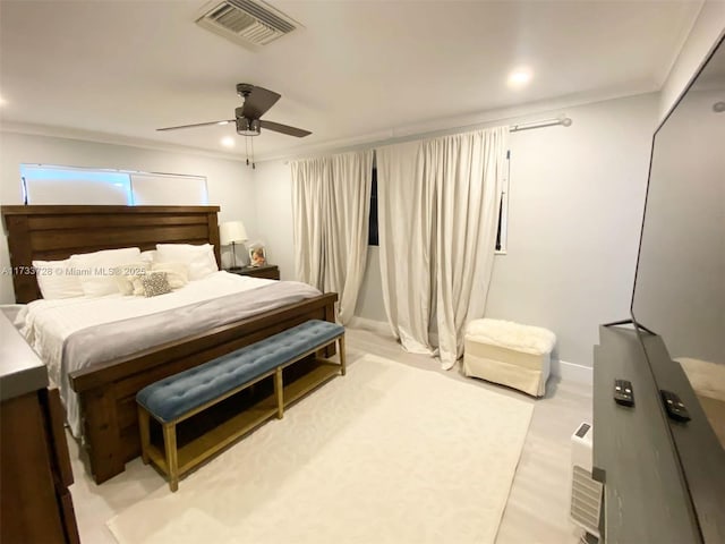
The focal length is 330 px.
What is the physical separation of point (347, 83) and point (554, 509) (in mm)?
2798

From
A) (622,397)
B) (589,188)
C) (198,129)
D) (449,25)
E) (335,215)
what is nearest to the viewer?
(622,397)

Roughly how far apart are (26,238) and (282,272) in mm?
2763

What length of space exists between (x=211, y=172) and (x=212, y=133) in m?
1.14

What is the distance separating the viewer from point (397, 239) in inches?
144

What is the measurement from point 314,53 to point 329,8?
44cm

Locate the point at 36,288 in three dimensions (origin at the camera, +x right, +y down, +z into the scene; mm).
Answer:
(-3106, 157, 3178)

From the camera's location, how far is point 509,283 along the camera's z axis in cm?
312

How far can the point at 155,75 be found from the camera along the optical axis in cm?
216

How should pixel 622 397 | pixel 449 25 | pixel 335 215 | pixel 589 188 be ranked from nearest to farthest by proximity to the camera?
1. pixel 622 397
2. pixel 449 25
3. pixel 589 188
4. pixel 335 215

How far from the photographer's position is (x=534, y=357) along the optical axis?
2.57 m

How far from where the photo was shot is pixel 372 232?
13.4ft

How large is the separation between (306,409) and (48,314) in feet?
6.85

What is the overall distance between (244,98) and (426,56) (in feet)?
4.47

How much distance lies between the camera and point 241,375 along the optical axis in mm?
2082

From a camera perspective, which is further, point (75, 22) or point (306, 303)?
point (306, 303)

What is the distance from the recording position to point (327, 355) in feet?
11.1

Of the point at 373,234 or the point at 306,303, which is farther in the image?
the point at 373,234

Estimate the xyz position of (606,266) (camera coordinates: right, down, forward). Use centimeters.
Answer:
(193, -4, 264)

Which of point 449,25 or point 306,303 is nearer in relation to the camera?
point 449,25

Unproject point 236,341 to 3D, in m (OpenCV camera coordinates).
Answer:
(-0.95, 0.52, 2.50)

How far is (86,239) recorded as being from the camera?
11.4 feet

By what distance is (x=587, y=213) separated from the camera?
2670mm
